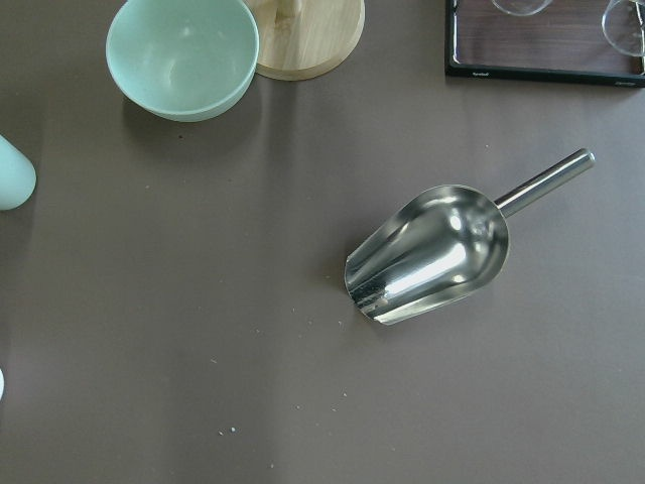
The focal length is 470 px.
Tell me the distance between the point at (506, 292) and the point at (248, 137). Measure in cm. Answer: 28.7 centimetres
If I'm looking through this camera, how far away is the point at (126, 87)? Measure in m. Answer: 0.410 metres
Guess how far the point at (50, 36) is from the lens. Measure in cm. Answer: 47.2 centimetres
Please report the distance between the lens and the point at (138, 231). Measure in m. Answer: 0.438 metres
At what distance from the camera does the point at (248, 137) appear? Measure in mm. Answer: 457 millimetres
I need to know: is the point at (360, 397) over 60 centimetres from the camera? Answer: No
